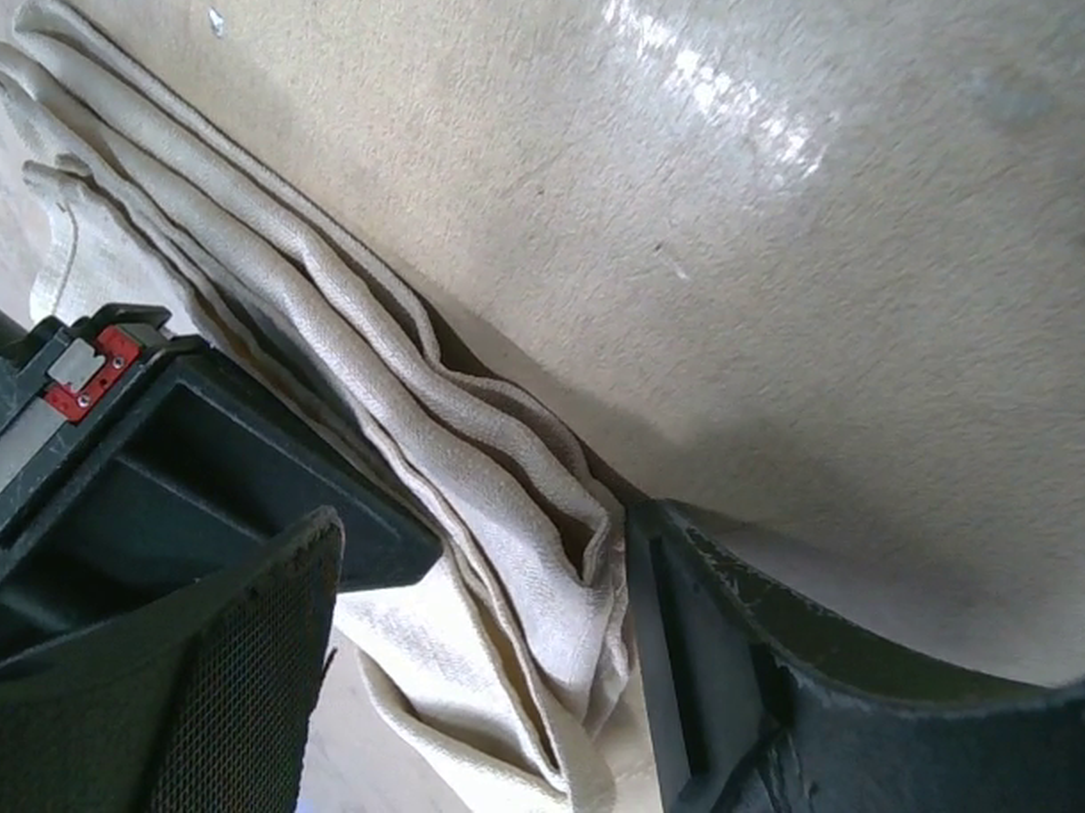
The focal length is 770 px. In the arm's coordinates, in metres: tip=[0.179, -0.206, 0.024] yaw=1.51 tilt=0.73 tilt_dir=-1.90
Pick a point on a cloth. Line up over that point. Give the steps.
Cloth: at (189, 233)
Spot straight below the gripper: (539, 488)
Gap right in the image ≈ -0.117 m
Gap up in the image ≈ 0.022 m
Image right, in the arm's axes = (cos(yaw), sin(yaw)) = (cos(1.51), sin(1.51)) = (0.061, 0.998)
Image up, in the arm's axes = (-sin(yaw), cos(yaw)) = (-0.998, 0.061)
Move = gap right * image right + gap up * image up = -0.117 * (0.061, 0.998) + 0.022 * (-0.998, 0.061) = (-0.029, -0.115) m
Goal = tip + move = (0.179, -0.206) + (-0.029, -0.115) = (0.150, -0.321) m
Length of the move = sqrt((-0.029)^2 + (-0.115)^2) = 0.119 m
Lined up before the move (within 0.02 m)? 0.119 >= 0.02, so no
